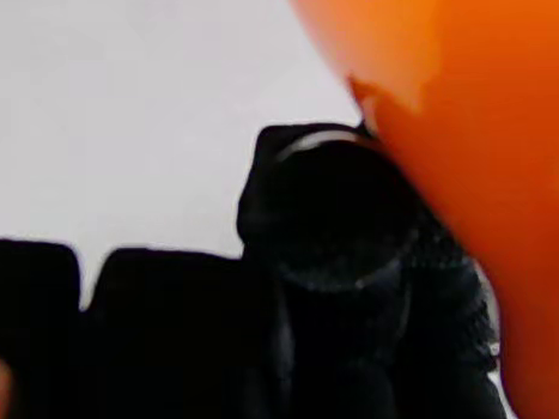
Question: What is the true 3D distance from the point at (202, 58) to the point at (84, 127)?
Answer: Approximately 5.7 cm.

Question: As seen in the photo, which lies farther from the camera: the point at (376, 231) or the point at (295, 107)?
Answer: The point at (295, 107), by depth.

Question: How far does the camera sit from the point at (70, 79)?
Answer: It's about 25.1 cm away.

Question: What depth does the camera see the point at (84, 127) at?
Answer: That's 25.6 cm.

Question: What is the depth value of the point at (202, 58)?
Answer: 26.9 cm from the camera.

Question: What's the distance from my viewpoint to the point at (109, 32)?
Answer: Depth: 25.3 cm.

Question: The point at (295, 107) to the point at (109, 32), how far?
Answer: Best guess: 8.6 cm.

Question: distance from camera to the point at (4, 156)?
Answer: About 24.6 cm.

